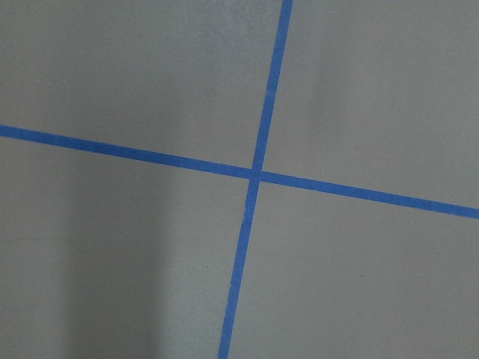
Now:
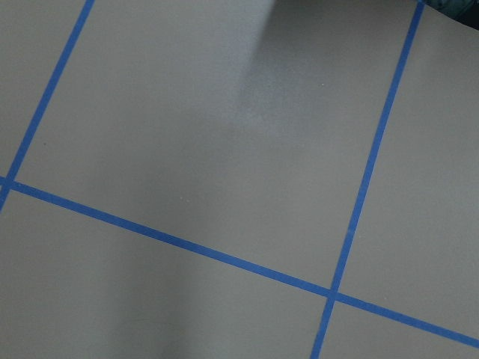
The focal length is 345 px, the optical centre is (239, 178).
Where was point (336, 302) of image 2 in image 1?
[261, 183]
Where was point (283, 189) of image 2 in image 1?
[173, 49]
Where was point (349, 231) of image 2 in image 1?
[269, 93]
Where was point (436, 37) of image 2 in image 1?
out of view
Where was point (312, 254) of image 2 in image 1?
[225, 129]
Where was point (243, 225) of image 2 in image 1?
[128, 105]
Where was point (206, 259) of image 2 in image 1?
[88, 155]
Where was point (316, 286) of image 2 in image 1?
[235, 168]
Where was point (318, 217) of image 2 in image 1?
[226, 80]
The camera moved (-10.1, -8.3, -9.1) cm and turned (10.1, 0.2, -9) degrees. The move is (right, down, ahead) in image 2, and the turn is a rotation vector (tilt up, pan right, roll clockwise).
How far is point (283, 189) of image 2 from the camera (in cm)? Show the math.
Same point in image 1: (173, 49)
Lens distortion: small
With the camera's turn undone = (173, 49) rotated by (-10.1, -0.2, 9) degrees = (190, 106)
Parallax in x = 190 - 283 = -93 px
Pixels from centre = 190 - 239 = -49 px
Depth = (focal length * move right - pixels from centre * move ahead) / parallax = (345 * (-10.1) - (-49) * (-9.1)) / (-93) = (-3484.5 - 445.9) / (-93) = -3930.4 / (-93) = 42.3 cm
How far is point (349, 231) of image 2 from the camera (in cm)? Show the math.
Same point in image 1: (269, 93)
Lens distortion: small
With the camera's turn undone = (269, 93) rotated by (-10.1, -0.2, 9) degrees = (275, 161)
Parallax in x = 275 - 349 = -74 px
Pixels from centre = 275 - 239 = 36 px
Depth = (focal length * move right - pixels from centre * move ahead) / parallax = (345 * (-10.1) - 36 * (-9.1)) / (-74) = (-3484.5 - (-327.6)) / (-74) = -3156.9 / (-74) = 42.7 cm
